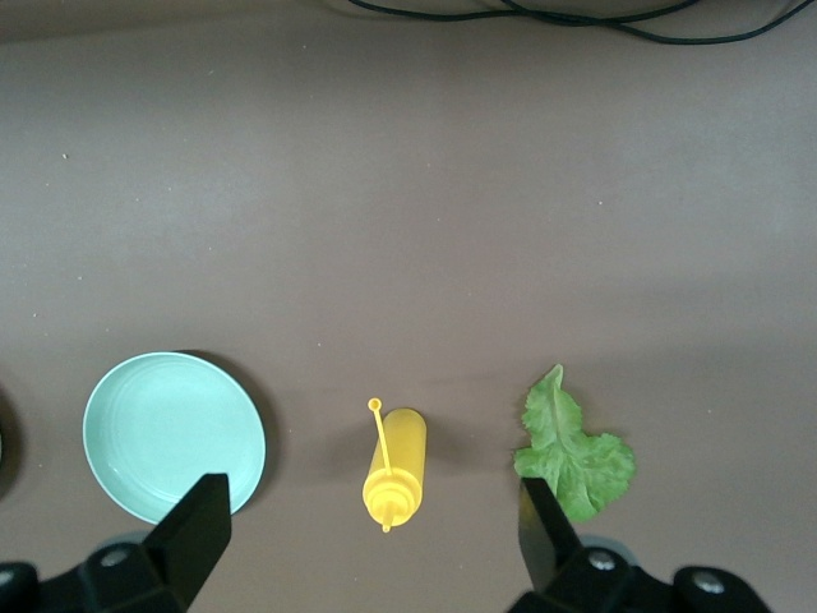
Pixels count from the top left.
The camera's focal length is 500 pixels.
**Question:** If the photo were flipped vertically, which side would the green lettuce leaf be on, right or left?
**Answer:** right

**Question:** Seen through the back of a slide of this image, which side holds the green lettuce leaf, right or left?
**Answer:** left

